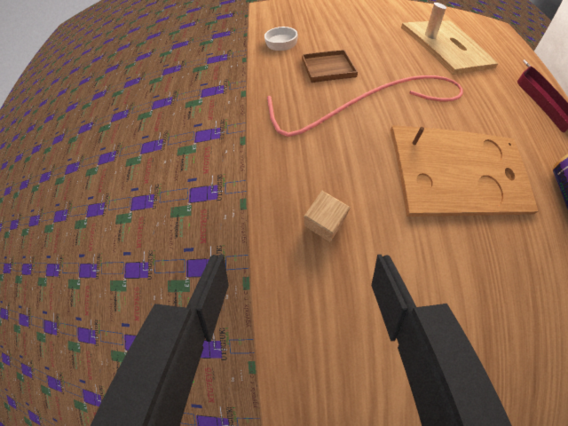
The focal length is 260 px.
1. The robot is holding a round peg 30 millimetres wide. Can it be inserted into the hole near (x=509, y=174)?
no
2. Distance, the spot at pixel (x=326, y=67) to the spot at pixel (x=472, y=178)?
237 millimetres
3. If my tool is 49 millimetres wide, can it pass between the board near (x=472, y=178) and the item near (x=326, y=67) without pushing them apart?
yes
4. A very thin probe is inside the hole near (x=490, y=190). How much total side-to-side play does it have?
39 millimetres
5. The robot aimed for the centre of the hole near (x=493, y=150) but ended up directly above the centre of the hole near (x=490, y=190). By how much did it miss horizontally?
62 millimetres
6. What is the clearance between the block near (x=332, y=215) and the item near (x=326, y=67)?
171 millimetres
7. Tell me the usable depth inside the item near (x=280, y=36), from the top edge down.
13 millimetres
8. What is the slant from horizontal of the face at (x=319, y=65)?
0 degrees
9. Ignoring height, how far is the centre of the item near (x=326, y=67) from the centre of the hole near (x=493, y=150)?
245 millimetres
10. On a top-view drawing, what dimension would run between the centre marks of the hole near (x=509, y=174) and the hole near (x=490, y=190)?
49 millimetres
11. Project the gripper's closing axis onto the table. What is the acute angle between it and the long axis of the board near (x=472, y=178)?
0 degrees
